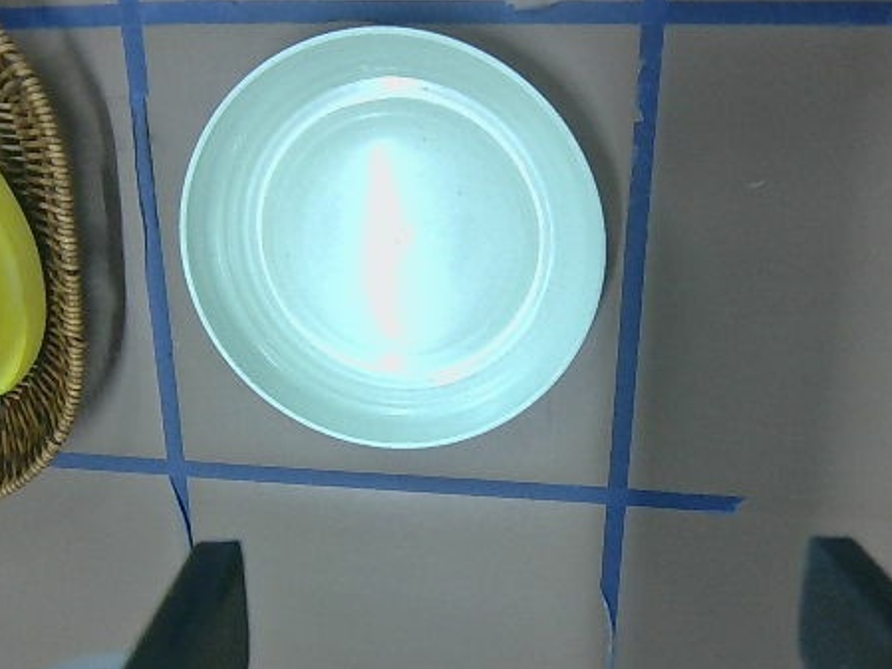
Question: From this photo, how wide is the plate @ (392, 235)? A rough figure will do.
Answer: I'd estimate 20 cm.

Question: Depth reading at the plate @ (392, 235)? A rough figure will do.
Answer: Depth: 44 cm.

